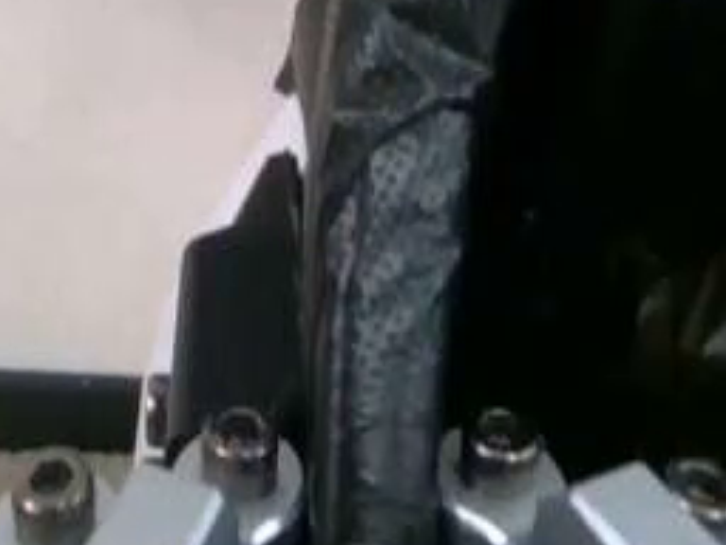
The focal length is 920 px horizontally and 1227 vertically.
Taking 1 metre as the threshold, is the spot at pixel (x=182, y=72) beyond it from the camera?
no

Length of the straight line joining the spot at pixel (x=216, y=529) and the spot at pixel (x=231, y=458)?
0.012 metres

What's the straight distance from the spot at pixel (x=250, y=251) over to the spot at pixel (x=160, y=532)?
0.042 metres

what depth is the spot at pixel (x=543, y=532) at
0.087 metres

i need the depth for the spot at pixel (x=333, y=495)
0.091 metres

